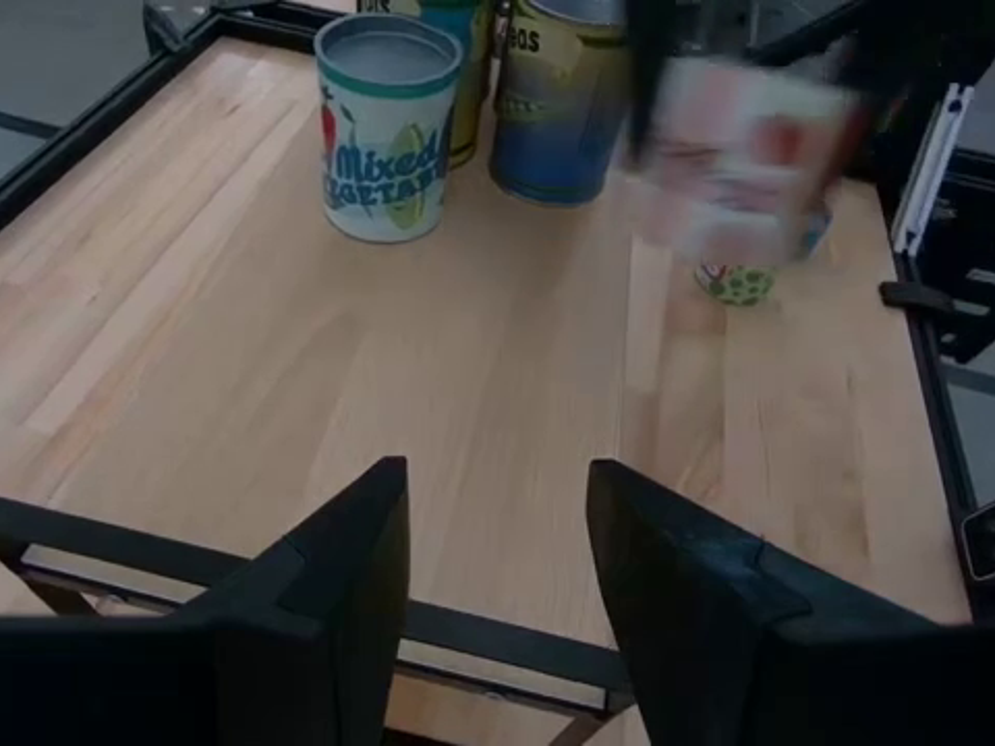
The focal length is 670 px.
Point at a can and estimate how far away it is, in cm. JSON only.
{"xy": [390, 61], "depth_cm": 29.8}
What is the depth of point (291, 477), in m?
0.251
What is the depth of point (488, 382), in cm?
28.7
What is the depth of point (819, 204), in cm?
21.9
